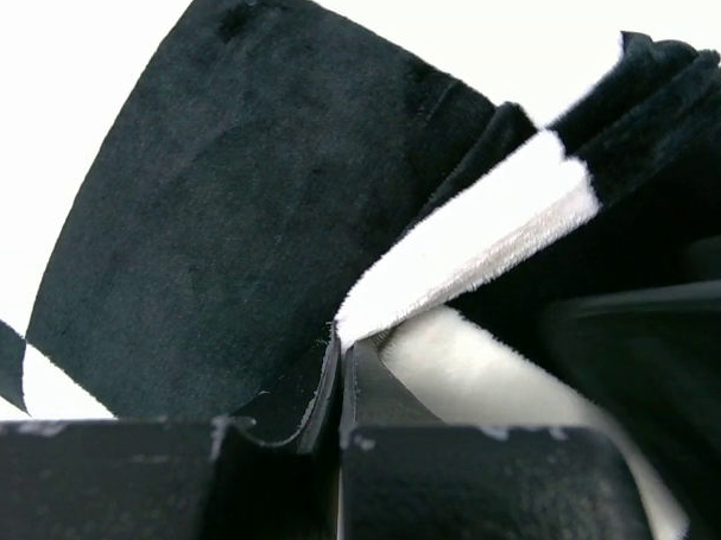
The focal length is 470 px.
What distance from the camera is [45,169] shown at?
179 millimetres

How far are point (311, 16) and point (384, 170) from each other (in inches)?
3.17

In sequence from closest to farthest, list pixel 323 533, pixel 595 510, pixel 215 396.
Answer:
pixel 595 510 → pixel 323 533 → pixel 215 396

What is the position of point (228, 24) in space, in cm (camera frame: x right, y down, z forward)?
(-5.5, -10.3, 19.6)

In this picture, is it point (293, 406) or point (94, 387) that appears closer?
point (293, 406)

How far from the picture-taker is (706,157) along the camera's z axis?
0.609 ft

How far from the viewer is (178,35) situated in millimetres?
192

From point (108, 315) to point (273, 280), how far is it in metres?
0.062

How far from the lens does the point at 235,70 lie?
0.619 ft

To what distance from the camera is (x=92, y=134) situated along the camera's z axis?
0.181m

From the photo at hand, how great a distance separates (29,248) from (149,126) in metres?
0.065

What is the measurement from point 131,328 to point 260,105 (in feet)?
0.322

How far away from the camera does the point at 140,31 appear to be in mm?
191

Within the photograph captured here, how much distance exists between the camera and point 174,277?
0.170 m

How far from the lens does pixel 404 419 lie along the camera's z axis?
75 millimetres

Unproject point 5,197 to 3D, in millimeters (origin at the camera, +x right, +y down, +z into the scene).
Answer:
(-137, -28, 180)

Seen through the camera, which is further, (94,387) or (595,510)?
(94,387)

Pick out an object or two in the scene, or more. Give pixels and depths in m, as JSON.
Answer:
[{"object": "pillowcase", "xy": [463, 243], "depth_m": 0.156}]
